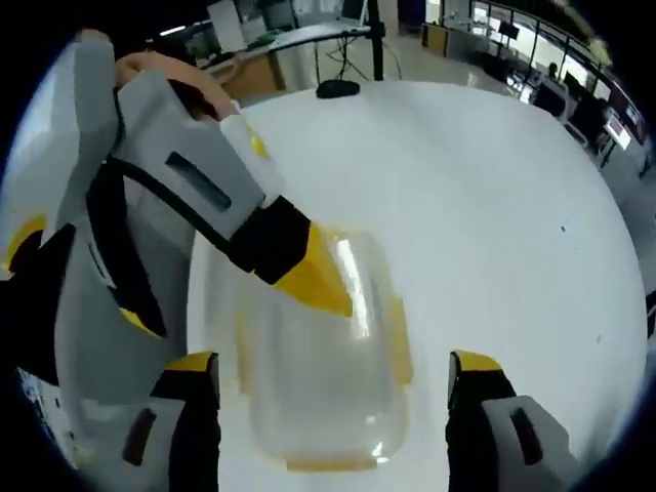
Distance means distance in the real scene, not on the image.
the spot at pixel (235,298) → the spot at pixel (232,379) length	0.097 m
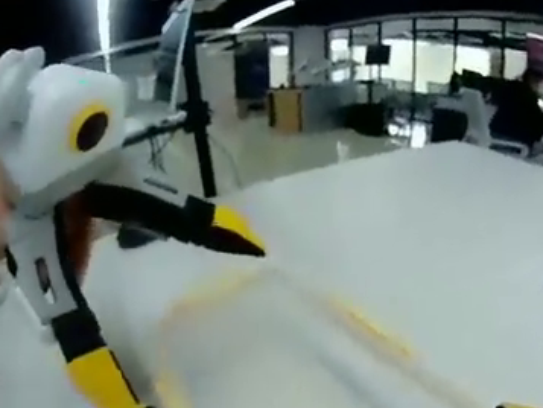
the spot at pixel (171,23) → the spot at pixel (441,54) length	4.763 m
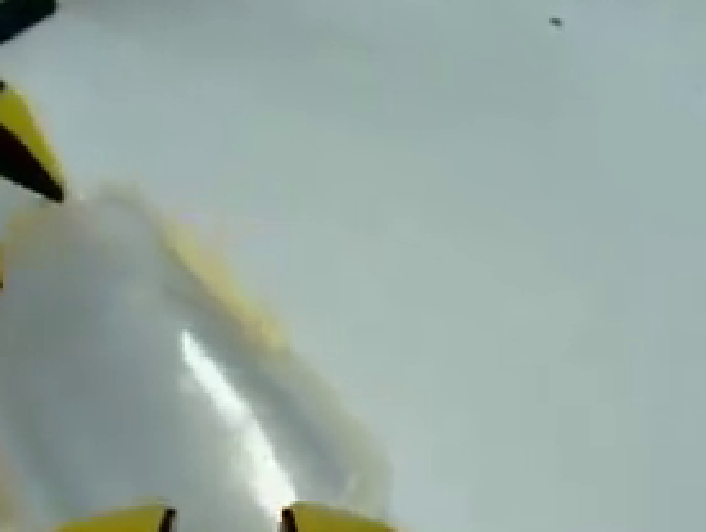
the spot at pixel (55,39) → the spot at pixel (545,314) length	0.489 m
